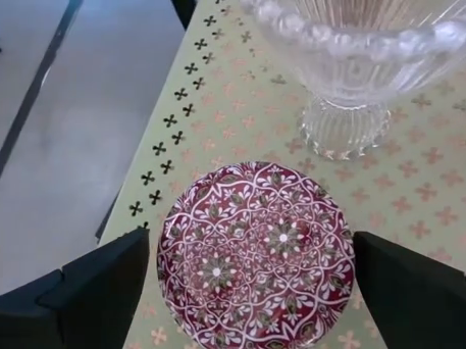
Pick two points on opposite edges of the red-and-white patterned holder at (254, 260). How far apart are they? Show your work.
Actual span ≈ 5.6 cm
Opposite edges: (157, 262), (354, 262)
Span in the image = 354 - 157 = 197 px
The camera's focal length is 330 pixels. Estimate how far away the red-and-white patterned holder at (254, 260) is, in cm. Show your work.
Depth = focal length × actual span / span in the image = 330 × 5.6 / 197 = 9.4 cm
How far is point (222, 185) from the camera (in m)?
0.102
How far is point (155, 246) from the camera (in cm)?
14.8
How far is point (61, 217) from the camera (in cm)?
125.2
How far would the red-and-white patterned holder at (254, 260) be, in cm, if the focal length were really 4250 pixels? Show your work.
Depth = focal length × actual span / span in the image = 4250 × 5.6 / 197 = 120.8 cm
